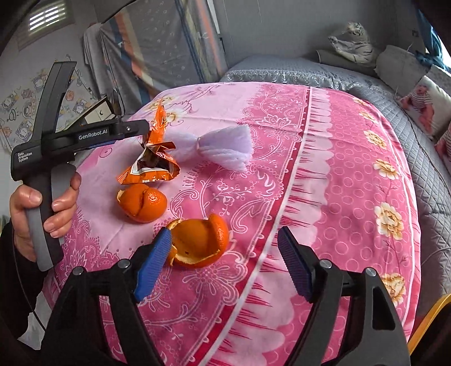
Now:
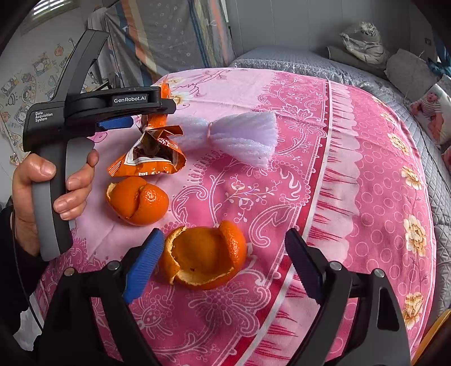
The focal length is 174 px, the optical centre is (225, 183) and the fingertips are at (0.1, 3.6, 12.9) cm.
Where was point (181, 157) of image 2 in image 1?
[176, 167]
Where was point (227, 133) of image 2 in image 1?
[212, 145]
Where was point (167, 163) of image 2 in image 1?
[165, 172]
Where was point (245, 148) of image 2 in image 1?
[226, 156]
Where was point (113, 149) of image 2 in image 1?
[120, 162]
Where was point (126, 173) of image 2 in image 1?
[132, 181]
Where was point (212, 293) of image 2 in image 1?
[201, 270]
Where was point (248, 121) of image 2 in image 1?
[228, 134]
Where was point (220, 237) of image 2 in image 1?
[209, 227]
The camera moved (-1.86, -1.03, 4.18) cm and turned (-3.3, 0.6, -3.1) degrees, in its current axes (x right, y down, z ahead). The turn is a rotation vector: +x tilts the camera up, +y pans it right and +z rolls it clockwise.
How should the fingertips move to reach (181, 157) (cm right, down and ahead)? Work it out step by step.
Match in image 1: (176, 167)
Lens distortion: small
Corrected for the turn = (176, 167) rotated by (3.3, -0.6, 3.1) degrees = (175, 154)
Disparity in x = 175 - 181 = -6 px, too small to triangulate
Estimated depth ≈ 18.2 cm
Right of the camera = (x - centre x) · depth / focal length = (181 - 225) · 18.2 / 174 = -4.6 cm
Down from the camera = (y - centre y) · depth / focal length = (157 - 183) · 18.2 / 174 = -2.7 cm
From the fingertips = (right, down, depth) - fingertips = (-4.6, -2.7, 18.2) - (0.1, 3.6, 12.9) = (-4.7, -6.3, 5.3) cm
Is that point where the fingertips would close? no
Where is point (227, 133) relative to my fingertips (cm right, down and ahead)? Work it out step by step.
Match in image 1: (212, 145)
Lens distortion: small
Corrected for the turn = (212, 145) rotated by (3.3, -0.6, 3.1) degrees = (212, 134)
Disparity in x = 212 - 227 = -15 px
Pixels from centre = 212 - 225 = -13 px
Depth = (focal length · move right - pixels from centre · move ahead) / disparity = (174 · (-1.86) - (-13) · 4.18) / (-15) = (-323.64 - (-54.34)) / (-15) = -269.3 / (-15) = 18.0 cm
Right of the camera = (x - centre x) · depth / focal length = (227 - 225) · 18.0 / 174 = 0.2 cm
Down from the camera = (y - centre y) · depth / focal length = (133 - 183) · 18.0 / 174 = -5.2 cm
From the fingertips = (right, down, depth) - fingertips = (0.2, -5.2, 18.0) - (0.1, 3.6, 12.9) = (0.1, -8.8, 5.1) cm
Is that point where the fingertips would close? no
